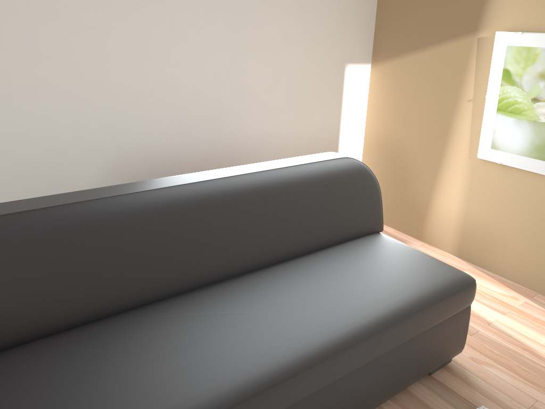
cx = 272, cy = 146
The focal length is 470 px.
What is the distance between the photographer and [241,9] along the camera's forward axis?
2.95 m

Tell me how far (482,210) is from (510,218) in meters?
0.18

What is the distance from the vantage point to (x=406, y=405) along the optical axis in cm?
197

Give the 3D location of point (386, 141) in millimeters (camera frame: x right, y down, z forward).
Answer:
(911, -41, 3736)

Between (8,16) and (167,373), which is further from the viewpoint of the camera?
(8,16)

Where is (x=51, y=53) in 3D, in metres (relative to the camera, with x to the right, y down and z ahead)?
(-1.11, -0.47, 2.36)

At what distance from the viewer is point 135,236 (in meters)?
1.78

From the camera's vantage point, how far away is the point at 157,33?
266 centimetres

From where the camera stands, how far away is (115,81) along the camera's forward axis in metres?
2.58

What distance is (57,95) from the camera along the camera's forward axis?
241 cm

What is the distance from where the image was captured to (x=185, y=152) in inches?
116

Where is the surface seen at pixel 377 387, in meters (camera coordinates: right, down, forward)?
(0.41, 0.94, 1.83)

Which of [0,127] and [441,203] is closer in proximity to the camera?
[0,127]

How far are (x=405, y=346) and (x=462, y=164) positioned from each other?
1681 millimetres

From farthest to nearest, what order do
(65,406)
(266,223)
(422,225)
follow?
1. (422,225)
2. (266,223)
3. (65,406)

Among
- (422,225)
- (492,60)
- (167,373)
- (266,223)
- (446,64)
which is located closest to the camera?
(167,373)

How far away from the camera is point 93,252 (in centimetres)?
168

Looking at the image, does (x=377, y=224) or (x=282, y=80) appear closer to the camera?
(x=377, y=224)

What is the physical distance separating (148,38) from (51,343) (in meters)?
1.67

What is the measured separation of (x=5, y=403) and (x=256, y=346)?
73 cm

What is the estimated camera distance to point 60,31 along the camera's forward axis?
2.36m

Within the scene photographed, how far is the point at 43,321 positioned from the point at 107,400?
0.40 metres

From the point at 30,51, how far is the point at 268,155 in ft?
5.42
